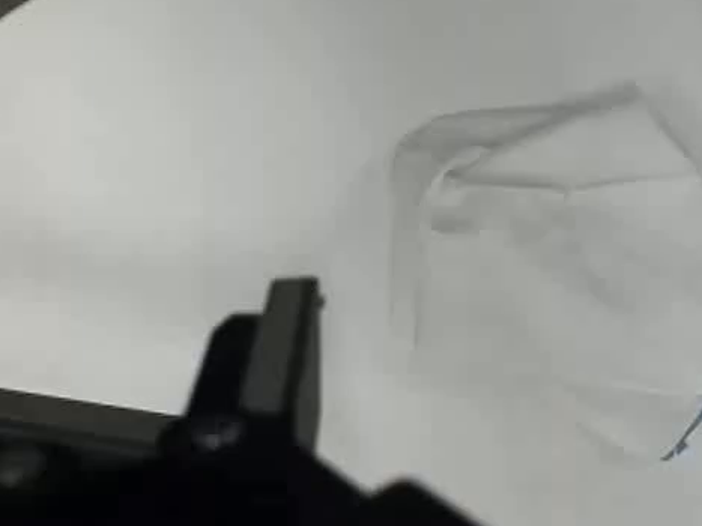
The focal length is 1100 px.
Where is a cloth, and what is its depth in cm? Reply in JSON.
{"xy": [591, 289], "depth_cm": 67.4}
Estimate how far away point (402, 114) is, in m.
0.716
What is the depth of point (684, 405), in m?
0.752
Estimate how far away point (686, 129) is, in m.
0.746
